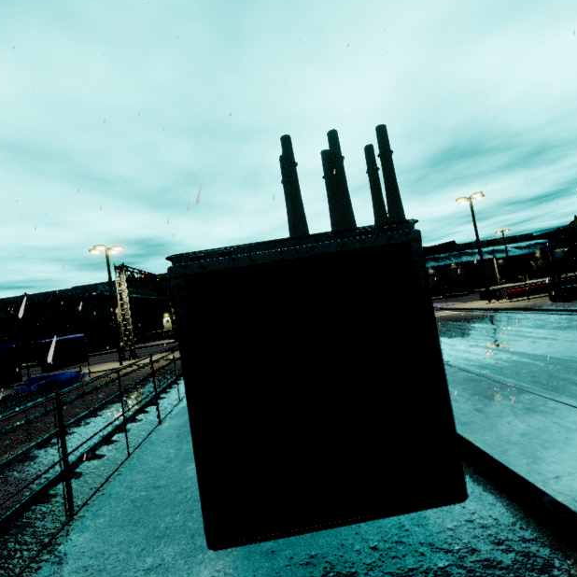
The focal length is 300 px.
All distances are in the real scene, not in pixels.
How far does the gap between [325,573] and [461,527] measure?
1966mm

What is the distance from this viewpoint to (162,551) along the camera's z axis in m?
4.55

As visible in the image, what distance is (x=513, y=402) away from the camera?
6516 millimetres

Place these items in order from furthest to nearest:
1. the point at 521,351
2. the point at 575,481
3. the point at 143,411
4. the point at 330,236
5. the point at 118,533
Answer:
the point at 521,351
the point at 143,411
the point at 118,533
the point at 575,481
the point at 330,236

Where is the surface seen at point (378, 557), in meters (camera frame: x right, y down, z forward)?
(1.15, 3.45, 3.83)

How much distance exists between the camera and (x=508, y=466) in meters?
4.46

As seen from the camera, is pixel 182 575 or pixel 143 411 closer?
pixel 182 575

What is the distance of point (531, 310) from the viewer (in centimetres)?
1992

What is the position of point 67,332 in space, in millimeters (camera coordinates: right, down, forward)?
(-35493, 7053, 48402)

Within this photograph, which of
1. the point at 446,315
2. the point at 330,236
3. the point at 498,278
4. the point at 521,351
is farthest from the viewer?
the point at 498,278

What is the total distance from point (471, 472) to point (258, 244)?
5467mm

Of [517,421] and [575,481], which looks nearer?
[575,481]

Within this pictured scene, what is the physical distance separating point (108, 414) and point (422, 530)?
10.8 meters

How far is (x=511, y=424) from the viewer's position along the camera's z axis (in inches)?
222

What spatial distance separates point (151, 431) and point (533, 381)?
10.7 meters

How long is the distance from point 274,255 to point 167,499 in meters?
5.73

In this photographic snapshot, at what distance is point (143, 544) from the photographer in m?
4.75

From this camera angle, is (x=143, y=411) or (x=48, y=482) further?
(x=143, y=411)

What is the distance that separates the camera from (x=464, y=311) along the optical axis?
86.1 feet

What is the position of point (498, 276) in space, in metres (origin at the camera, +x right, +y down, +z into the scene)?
(40.03, -2.32, 56.68)

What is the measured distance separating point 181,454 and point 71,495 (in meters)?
2.81

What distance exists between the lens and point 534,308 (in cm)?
1968

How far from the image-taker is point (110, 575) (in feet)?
14.0
